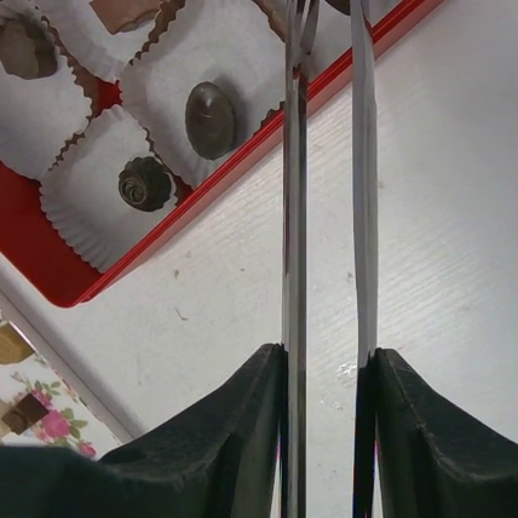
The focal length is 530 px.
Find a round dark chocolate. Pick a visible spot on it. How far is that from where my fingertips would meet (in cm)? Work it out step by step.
Where the fingertips would meet: pixel (326, 354), depth ≈ 14.9 cm
Round dark chocolate: pixel (211, 130), depth ≈ 26.0 cm
Ahead = object depth − fingertip depth = 26.0 − 14.9 = 11.1 cm
Right of the fingertips ≈ -6.0 cm
Down from the fingertips ≈ -9.7 cm
Distance = √(ahead² + right² + down²) = √(11.1² + (-6.0)² + (-9.7)²) = 15.9 cm
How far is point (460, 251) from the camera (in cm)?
28.3
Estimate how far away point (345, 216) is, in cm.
28.7
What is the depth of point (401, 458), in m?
0.083
